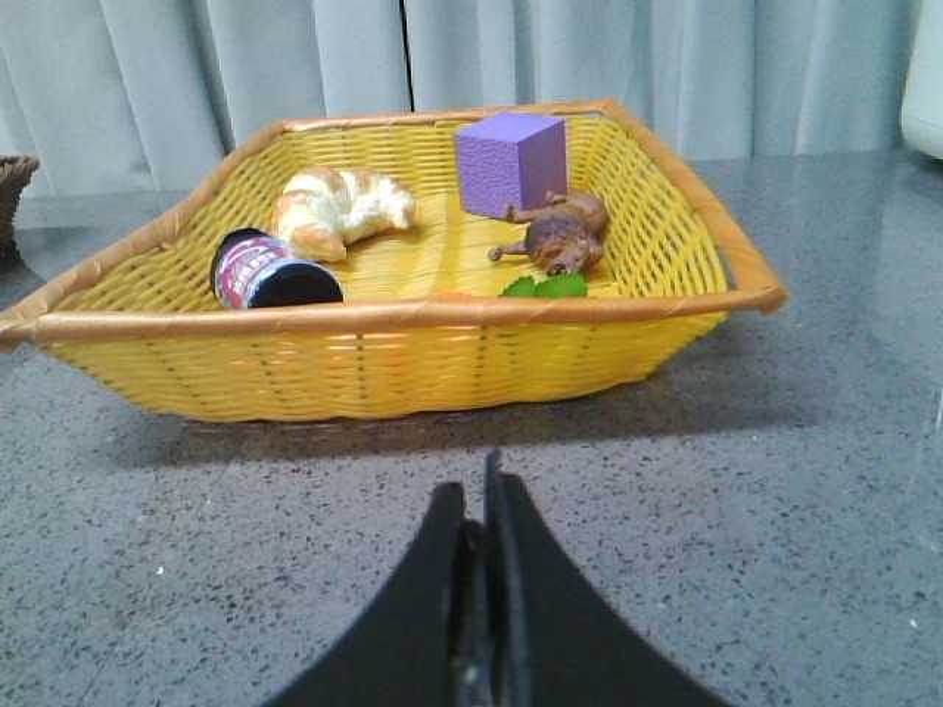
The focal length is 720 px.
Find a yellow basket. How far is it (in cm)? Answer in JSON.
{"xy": [423, 338], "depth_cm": 26.0}
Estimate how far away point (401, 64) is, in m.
0.705
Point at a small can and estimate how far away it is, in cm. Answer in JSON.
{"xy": [257, 271], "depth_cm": 34.6}
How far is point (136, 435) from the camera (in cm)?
32.0
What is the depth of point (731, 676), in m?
0.188
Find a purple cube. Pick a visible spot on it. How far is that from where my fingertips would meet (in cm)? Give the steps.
Where the fingertips would meet: at (485, 535), depth ≈ 11.7 cm
Purple cube: at (512, 153), depth ≈ 49.9 cm
Ahead = object depth - fingertip depth = 49.9 - 11.7 = 38.2 cm
Right of the fingertips ≈ 2.8 cm
Down from the fingertips ≈ -15.7 cm
Distance = √(ahead² + right² + down²) = √(38.2² + 2.8² + (-15.7)²) = 41.4 cm
